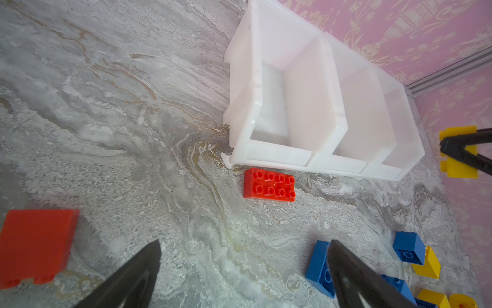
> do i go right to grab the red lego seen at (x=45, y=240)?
No.
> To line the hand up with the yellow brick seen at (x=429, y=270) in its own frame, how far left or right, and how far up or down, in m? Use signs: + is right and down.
+0.343, +0.237
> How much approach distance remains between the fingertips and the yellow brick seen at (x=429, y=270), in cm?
12.7
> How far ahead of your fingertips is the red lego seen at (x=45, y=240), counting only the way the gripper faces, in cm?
1.9
